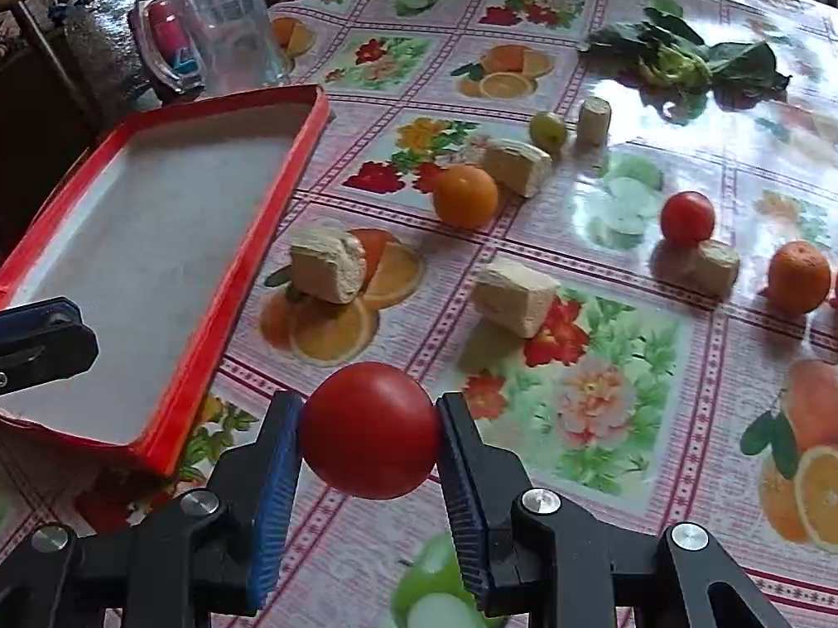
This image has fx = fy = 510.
Prompt: Does the red tomato have a width larger than 2 cm?
Response: Yep.

Prompt: Is the red tomato farther from the camera than the tray, or is it the other way around?
Response: tray

Prompt: Camera distance of the green fruit? Measure in centimeters. Just the number.
Response: 28.8

